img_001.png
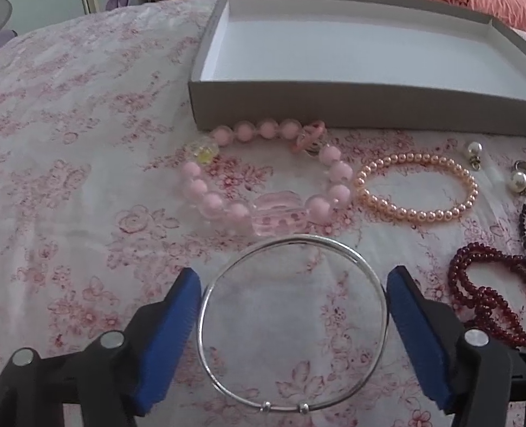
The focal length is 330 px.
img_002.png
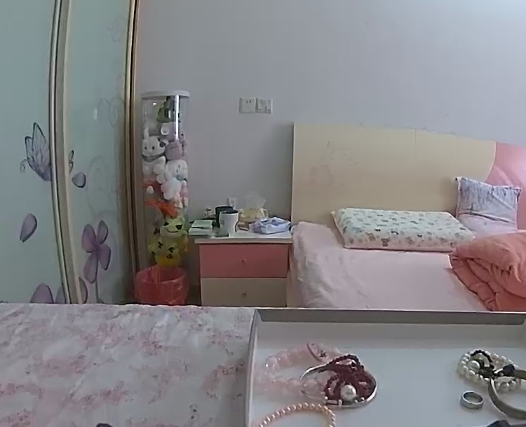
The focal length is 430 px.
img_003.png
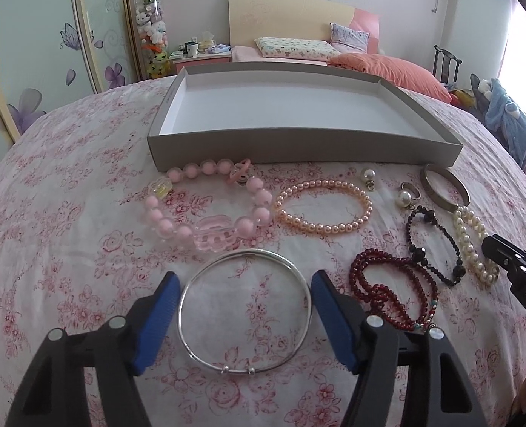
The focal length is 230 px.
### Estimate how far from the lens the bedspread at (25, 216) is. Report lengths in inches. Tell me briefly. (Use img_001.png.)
6.3 in from the camera.

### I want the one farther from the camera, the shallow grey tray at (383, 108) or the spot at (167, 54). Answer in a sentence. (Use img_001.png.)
The spot at (167, 54), it's more distant.

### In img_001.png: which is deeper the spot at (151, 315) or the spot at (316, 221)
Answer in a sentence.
The spot at (316, 221) lies farther out.

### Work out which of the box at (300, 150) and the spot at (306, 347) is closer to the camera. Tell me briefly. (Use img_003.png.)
Going with the spot at (306, 347).

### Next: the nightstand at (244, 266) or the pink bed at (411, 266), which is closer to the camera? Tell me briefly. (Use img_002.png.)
Looks like the pink bed.

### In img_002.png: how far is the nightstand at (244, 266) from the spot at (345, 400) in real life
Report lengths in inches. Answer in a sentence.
They're about 69.7 in apart.

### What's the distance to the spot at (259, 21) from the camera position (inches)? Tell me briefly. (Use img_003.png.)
Around 59.2 in.

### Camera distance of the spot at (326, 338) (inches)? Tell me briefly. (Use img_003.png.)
Depth: 4.1 in.

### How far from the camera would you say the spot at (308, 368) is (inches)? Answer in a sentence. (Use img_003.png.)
It's about 3.7 in away.

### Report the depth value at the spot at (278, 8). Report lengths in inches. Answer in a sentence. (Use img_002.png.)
That's 87.5 in.

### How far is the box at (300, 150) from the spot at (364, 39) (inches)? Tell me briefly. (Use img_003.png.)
Best guess: 93.9 in.

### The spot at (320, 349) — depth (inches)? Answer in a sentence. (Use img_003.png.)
It's about 3.9 in away.

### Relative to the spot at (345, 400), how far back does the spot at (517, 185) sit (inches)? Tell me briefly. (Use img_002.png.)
Something like 76.8 in.

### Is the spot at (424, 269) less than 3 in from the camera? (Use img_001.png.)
No

